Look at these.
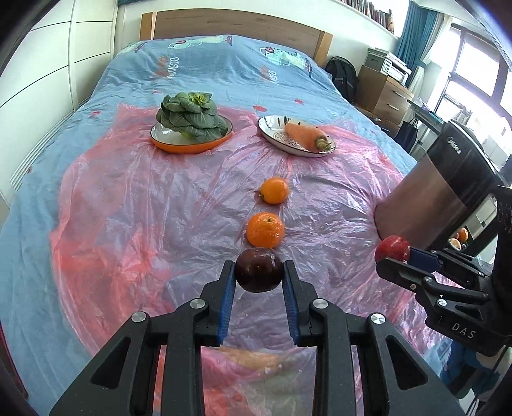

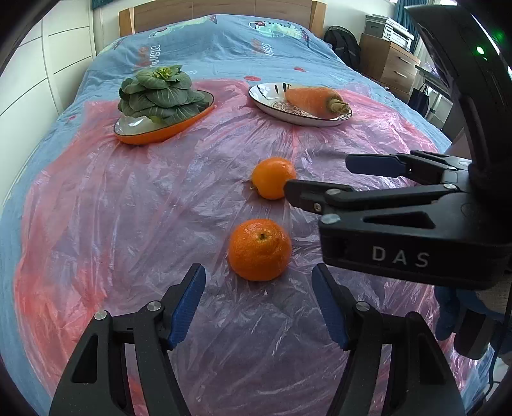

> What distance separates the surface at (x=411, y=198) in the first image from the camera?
The distance from the camera to the surface at (x=411, y=198) in the first image is 9.6 in.
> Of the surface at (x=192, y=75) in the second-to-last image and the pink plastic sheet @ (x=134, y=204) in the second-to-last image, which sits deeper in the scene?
Of the surface at (x=192, y=75) in the second-to-last image and the pink plastic sheet @ (x=134, y=204) in the second-to-last image, the more distant from the viewpoint is the surface at (x=192, y=75) in the second-to-last image.
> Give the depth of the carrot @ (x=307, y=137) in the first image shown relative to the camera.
From where the picture was taken, the carrot @ (x=307, y=137) in the first image shown is about 13.9 in away.
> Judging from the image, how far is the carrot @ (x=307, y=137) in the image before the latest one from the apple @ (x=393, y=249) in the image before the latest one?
In the real scene, the carrot @ (x=307, y=137) in the image before the latest one and the apple @ (x=393, y=249) in the image before the latest one are separated by 11.1 in, point to point.
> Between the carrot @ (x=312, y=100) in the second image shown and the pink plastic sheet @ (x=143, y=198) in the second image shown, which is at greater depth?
Between the carrot @ (x=312, y=100) in the second image shown and the pink plastic sheet @ (x=143, y=198) in the second image shown, the one lying at greater depth is the carrot.
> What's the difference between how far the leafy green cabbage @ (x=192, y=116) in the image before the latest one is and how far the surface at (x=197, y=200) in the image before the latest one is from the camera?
Subtracting the depth of the surface at (x=197, y=200) in the image before the latest one from that of the leafy green cabbage @ (x=192, y=116) in the image before the latest one gives 2.1 in.
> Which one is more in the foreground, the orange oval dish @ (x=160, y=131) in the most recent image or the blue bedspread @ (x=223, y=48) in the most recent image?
Of the orange oval dish @ (x=160, y=131) in the most recent image and the blue bedspread @ (x=223, y=48) in the most recent image, the camera is closer to the orange oval dish.
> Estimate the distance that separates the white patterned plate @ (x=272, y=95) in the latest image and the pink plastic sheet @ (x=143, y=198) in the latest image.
The distance of the white patterned plate @ (x=272, y=95) in the latest image from the pink plastic sheet @ (x=143, y=198) in the latest image is about 12.9 in.
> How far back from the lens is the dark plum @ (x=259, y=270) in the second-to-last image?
Relative to the camera, the dark plum @ (x=259, y=270) in the second-to-last image sits at a depth of 4.2 in.
